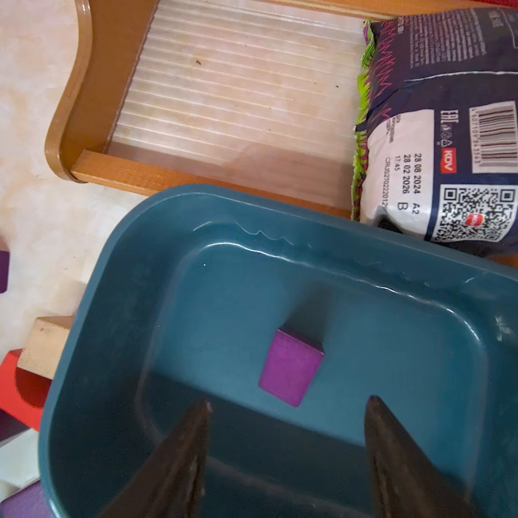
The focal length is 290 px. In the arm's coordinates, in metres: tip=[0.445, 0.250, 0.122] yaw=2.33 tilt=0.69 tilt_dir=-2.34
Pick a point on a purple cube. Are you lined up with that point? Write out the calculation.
Purple cube: at (294, 358)
Spot straight below the gripper: (288, 374)
Error right in the picture ≈ 0.003 m
Error up in the picture ≈ 0.008 m
Picture right, in the arm's axes = (cos(yaw), sin(yaw)) = (cos(2.33), sin(2.33)) = (-0.688, 0.725)
Picture up, in the arm's axes = (-sin(yaw), cos(yaw)) = (-0.725, -0.688)
Move = error right * picture right + error up * picture up = 0.003 * (-0.688, 0.725) + 0.008 * (-0.725, -0.688) = (-0.008, -0.003) m
Goal = tip + move = (0.445, 0.250) + (-0.008, -0.003) = (0.437, 0.247) m
Length of the move = sqrt((-0.008)^2 + (-0.003)^2) = 0.009 m
Lined up (within 0.02 m)? 0.009 < 0.02, so yes
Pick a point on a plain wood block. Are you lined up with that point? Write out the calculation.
Plain wood block: at (49, 333)
Spot straight below the gripper: (288, 374)
Error right in the picture ≈ -0.148 m
Error up in the picture ≈ 0.019 m
Picture right, in the arm's axes = (cos(yaw), sin(yaw)) = (cos(2.33), sin(2.33)) = (-0.688, 0.725)
Picture up, in the arm's axes = (-sin(yaw), cos(yaw)) = (-0.725, -0.688)
Move = error right * picture right + error up * picture up = -0.148 * (-0.688, 0.725) + 0.019 * (-0.725, -0.688) = (0.088, -0.120) m
Goal = tip + move = (0.445, 0.250) + (0.088, -0.120) = (0.533, 0.130) m
Length of the move = sqrt(0.088^2 + (-0.120)^2) = 0.149 m
Lined up (within 0.02 m)? 0.149 >= 0.02, so no
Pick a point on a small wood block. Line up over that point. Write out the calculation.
Small wood block: at (18, 389)
Spot straight below the gripper: (288, 374)
Error right in the picture ≈ -0.164 m
Error up in the picture ≈ -0.011 m
Picture right, in the arm's axes = (cos(yaw), sin(yaw)) = (cos(2.33), sin(2.33)) = (-0.688, 0.725)
Picture up, in the arm's axes = (-sin(yaw), cos(yaw)) = (-0.725, -0.688)
Move = error right * picture right + error up * picture up = -0.164 * (-0.688, 0.725) + (-0.011) * (-0.725, -0.688) = (0.121, -0.111) m
Goal = tip + move = (0.445, 0.250) + (0.121, -0.111) = (0.566, 0.139) m
Length of the move = sqrt(0.121^2 + (-0.111)^2) = 0.164 m
Lined up before the move (within 0.02 m)? 0.164 >= 0.02, so no
